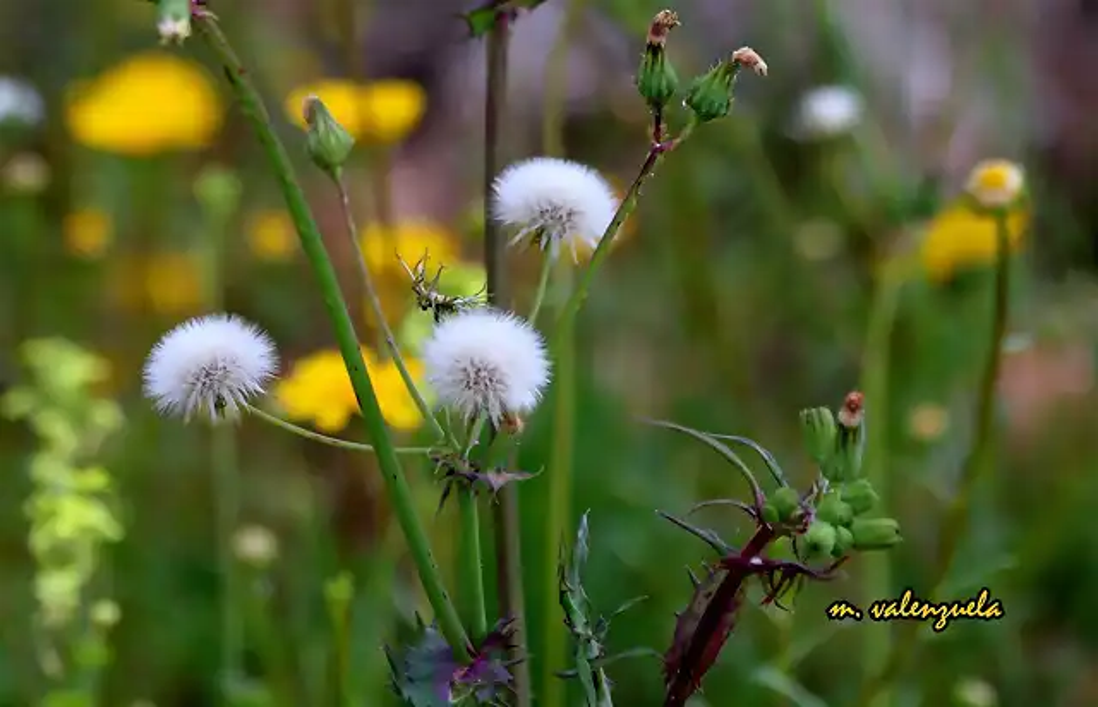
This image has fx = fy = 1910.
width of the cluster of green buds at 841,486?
About 2 centimetres.
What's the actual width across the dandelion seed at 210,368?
Close to 3 centimetres.
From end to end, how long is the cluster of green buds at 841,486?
About 3 centimetres.
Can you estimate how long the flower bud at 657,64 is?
2 centimetres, roughly.
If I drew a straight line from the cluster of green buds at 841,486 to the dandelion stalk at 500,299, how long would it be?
Somewhere around 11 centimetres.
